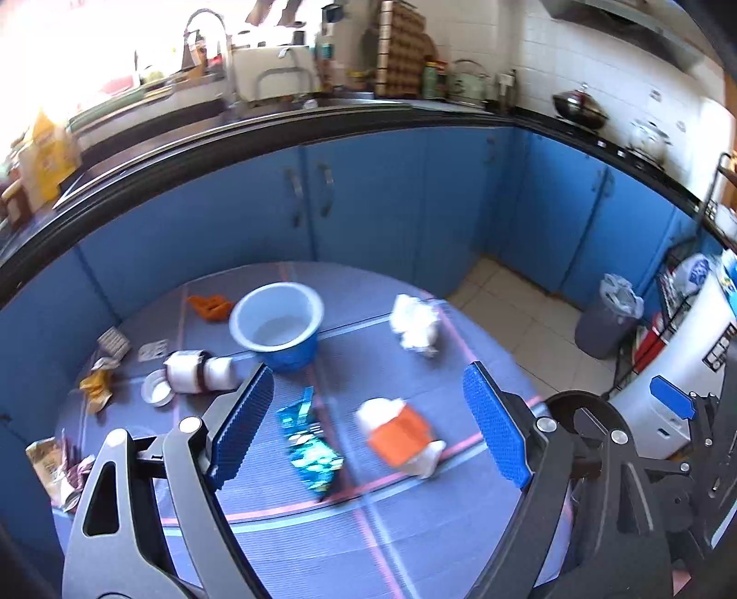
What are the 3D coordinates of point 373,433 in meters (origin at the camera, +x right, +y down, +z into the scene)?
(0.004, 0.101, 0.195)

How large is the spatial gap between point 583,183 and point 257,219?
119.6 centimetres

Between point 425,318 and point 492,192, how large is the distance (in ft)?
3.35

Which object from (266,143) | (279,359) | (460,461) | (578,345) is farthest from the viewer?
(578,345)

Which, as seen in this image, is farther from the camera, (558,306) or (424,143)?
(558,306)

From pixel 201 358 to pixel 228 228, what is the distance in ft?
0.75

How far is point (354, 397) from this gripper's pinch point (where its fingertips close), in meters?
0.13

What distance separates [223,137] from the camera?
30.8cm

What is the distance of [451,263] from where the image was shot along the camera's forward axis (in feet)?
3.50

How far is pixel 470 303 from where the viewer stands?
1183mm

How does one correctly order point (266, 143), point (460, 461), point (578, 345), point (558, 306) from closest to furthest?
point (460, 461), point (266, 143), point (578, 345), point (558, 306)

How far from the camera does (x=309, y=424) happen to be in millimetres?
207

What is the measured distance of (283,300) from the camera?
28.6 cm

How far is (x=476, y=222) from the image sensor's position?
3.452 feet

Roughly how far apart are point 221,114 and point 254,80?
0.14 metres

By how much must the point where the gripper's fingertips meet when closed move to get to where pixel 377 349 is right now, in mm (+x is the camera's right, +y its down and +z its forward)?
(11, 18, 156)

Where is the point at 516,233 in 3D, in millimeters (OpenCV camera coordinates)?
(725, -310, 1230)

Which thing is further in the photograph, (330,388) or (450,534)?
(330,388)

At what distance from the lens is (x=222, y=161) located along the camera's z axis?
317mm

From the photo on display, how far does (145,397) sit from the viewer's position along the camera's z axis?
0.21 metres

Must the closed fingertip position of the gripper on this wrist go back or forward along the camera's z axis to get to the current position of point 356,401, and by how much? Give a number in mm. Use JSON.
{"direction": "forward", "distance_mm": 114}

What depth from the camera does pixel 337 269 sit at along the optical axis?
37.8cm

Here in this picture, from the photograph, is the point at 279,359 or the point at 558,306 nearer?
the point at 279,359

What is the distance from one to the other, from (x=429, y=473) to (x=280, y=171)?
43.0 centimetres

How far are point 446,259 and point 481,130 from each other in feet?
1.59

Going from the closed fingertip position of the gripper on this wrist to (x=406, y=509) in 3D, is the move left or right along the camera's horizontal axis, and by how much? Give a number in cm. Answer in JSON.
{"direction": "right", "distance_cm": 3.0}

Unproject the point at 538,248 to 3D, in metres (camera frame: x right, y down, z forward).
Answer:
(0.815, -0.235, 1.167)
